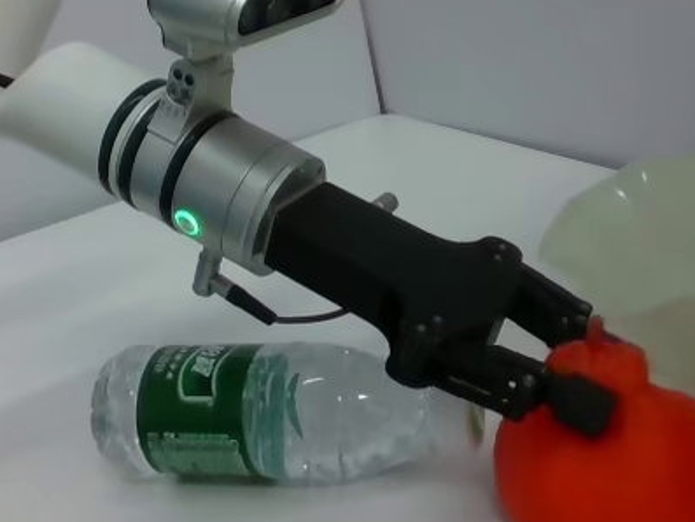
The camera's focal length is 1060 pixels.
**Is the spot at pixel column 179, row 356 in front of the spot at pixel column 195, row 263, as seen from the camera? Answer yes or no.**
Yes.

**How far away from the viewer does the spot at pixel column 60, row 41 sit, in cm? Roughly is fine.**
Approx. 90cm.

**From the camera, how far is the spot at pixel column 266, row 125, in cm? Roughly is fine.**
Approx. 100cm.

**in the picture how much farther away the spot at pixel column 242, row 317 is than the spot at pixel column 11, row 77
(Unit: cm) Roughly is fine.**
Approx. 20cm.

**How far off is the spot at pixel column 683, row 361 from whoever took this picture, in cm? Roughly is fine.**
Approx. 49cm.

